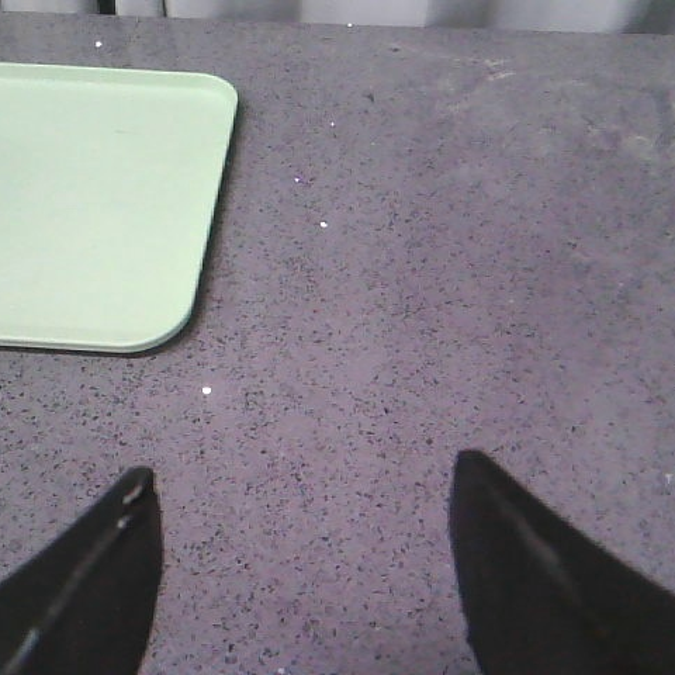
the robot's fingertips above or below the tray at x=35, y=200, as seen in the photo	below
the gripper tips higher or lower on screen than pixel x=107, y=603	higher
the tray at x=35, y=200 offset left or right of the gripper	17.6 cm left
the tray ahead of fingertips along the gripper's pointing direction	35.3 cm
